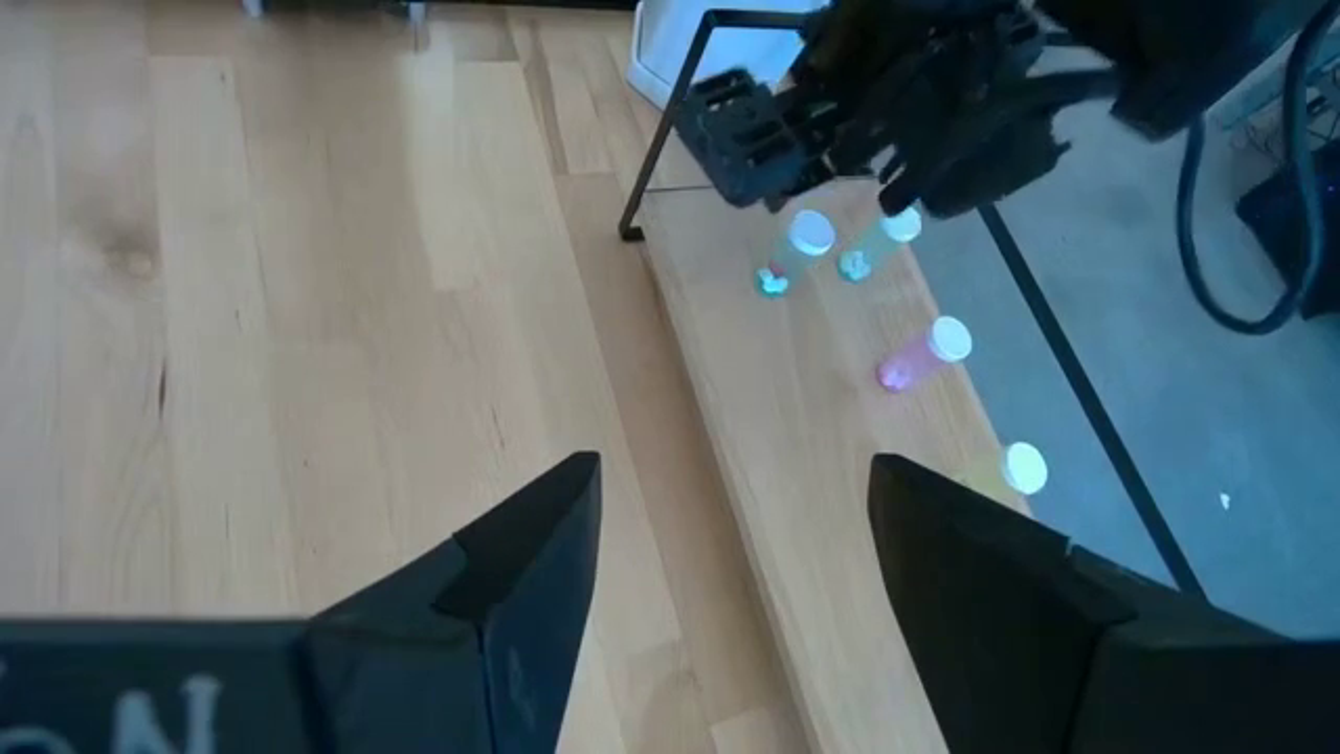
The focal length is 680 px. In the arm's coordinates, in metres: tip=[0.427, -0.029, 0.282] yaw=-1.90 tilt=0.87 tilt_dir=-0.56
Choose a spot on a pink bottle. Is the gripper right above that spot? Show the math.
Pink bottle: pixel (943, 346)
Where the gripper would land: (539, 645)
Error right in the image ≈ 0.202 m
Error up in the image ≈ 0.156 m
Image right, in the arm's axes = (cos(yaw), sin(yaw)) = (cos(-1.90), sin(-1.90)) = (-0.323, -0.946)
Image up, in the arm's axes = (-sin(yaw), cos(yaw)) = (0.946, -0.323)
Move = error right × image right + error up × image up = 0.202 × (-0.323, -0.946) + 0.156 × (0.946, -0.323) = (0.082, -0.241) m
Goal = tip + move = (0.427, -0.029) + (0.082, -0.241) = (0.509, -0.270) m
Length of the move = √(0.082² + (-0.241)²) = 0.255 m
Lined up (within 0.02 m)? 0.255 ≥ 0.02, so no
